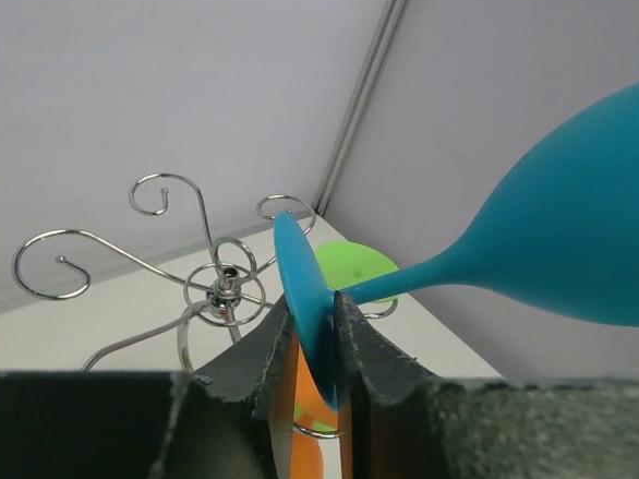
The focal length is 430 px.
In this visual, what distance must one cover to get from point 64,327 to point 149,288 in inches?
5.33

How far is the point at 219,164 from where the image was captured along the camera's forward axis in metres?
0.738

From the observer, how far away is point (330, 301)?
0.144 metres

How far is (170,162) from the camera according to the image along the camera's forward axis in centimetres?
66.1

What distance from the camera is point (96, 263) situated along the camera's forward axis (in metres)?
0.682

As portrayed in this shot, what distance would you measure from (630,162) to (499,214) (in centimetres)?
3.7

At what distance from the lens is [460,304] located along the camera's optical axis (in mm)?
850

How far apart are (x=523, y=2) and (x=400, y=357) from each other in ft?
2.398

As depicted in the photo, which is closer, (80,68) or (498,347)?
(80,68)

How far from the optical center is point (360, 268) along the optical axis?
335 millimetres

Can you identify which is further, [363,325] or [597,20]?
[597,20]

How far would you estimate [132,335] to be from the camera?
0.612 metres

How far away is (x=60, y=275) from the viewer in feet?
2.128

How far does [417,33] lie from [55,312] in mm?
747

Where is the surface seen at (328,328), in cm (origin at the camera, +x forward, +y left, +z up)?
(13.4, -0.3, -2.8)

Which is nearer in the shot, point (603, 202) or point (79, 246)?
point (603, 202)

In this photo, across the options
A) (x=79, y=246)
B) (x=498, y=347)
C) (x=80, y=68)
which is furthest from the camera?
(x=498, y=347)

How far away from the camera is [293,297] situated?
127 millimetres

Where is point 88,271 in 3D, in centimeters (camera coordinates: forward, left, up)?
(68.3, 37.1, -5.1)

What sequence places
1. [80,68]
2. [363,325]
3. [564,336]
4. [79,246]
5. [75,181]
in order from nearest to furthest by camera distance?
1. [363,325]
2. [80,68]
3. [75,181]
4. [79,246]
5. [564,336]

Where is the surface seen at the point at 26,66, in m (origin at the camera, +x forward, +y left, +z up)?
(0.453, 0.310, 0.184)

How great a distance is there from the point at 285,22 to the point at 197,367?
52.4cm

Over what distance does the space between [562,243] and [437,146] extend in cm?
71.2
